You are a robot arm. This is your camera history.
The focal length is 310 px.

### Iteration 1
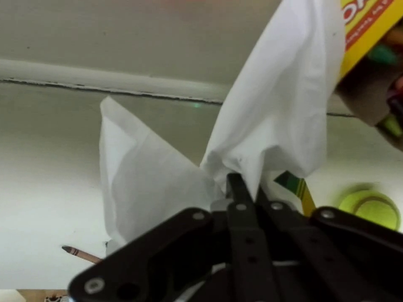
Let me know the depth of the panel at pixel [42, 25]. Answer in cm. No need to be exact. Estimated at 20 cm.
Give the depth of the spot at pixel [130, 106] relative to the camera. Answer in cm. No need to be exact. Approximately 25 cm.
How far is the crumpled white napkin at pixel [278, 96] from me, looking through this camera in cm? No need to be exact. It's about 15 cm away.

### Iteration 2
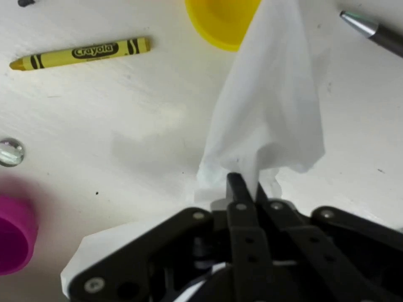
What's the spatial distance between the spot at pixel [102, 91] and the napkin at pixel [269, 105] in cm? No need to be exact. Roughly 12 cm in a straight line.
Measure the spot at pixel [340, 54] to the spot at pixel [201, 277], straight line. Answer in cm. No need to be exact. About 18 cm, straight-line.
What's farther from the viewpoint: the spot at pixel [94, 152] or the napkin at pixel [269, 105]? It's the spot at pixel [94, 152].
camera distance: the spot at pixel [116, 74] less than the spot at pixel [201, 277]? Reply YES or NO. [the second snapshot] NO
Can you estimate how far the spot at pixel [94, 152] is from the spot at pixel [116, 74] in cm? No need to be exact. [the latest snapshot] Best guess: 6 cm.
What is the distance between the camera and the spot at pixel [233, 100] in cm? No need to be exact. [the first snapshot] Depth: 15 cm.
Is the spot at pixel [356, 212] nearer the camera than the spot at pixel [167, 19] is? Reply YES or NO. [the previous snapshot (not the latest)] NO
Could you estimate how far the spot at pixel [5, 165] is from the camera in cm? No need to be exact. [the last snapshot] Roughly 22 cm.
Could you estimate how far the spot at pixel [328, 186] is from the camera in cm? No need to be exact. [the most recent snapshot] 26 cm or so.
